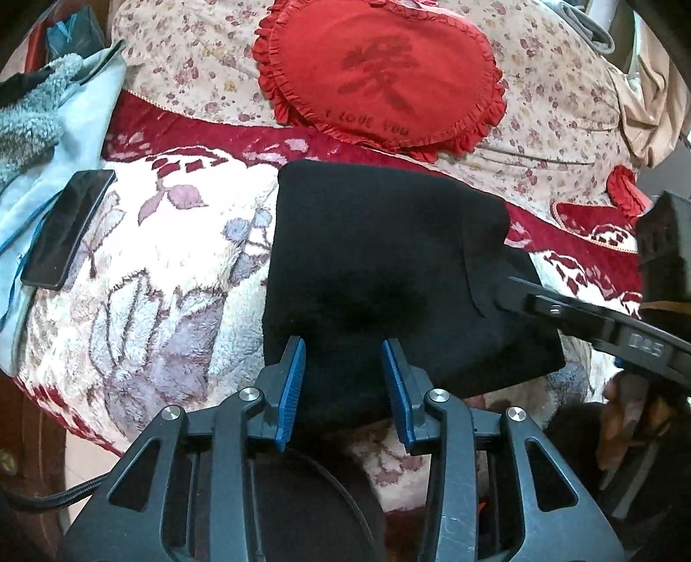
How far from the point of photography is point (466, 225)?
0.153m

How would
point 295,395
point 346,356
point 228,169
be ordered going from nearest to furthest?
point 295,395
point 346,356
point 228,169

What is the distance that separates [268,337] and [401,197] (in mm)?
107

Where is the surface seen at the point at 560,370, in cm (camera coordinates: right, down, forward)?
(21.5, 8.6, 18.6)

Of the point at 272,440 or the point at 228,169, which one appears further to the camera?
the point at 228,169

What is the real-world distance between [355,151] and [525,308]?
26.3 centimetres

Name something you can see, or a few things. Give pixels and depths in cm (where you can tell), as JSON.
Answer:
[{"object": "black pants", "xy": [380, 268], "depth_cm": 13.6}, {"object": "black phone", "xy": [67, 227]}, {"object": "red heart cushion", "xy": [380, 74], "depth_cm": 29.3}, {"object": "fluffy floral blanket", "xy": [173, 260], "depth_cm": 17.2}, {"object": "light blue fleece garment", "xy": [43, 130]}]

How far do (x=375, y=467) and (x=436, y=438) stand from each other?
127 millimetres

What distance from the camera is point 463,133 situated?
1.239 feet

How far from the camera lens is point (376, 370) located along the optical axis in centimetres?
12.9

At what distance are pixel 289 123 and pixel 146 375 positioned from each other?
1.411ft

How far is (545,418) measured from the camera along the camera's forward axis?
0.559ft

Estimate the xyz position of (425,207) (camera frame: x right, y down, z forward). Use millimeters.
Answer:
(49, -45, 147)

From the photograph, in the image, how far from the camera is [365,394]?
0.125 meters

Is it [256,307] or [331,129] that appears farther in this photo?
[331,129]

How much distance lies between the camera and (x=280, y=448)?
0.215ft

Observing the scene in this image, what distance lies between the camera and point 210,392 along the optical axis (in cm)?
13.9

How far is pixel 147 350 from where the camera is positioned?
0.454 feet
